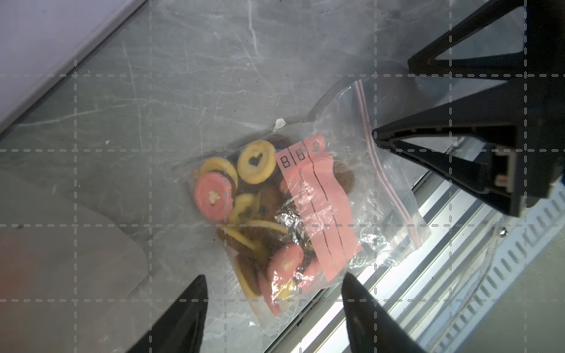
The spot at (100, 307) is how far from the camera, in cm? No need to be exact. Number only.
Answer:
15
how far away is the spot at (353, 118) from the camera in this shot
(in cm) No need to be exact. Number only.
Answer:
17
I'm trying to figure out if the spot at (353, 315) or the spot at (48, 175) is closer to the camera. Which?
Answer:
spot at (353, 315)
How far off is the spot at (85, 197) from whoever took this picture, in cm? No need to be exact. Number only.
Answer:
15
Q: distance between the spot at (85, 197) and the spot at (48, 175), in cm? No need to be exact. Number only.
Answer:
3
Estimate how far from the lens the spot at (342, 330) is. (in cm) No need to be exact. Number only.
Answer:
18
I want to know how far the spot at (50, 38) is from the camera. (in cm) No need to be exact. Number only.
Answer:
13
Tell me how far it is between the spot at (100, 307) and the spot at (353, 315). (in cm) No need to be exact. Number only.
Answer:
19
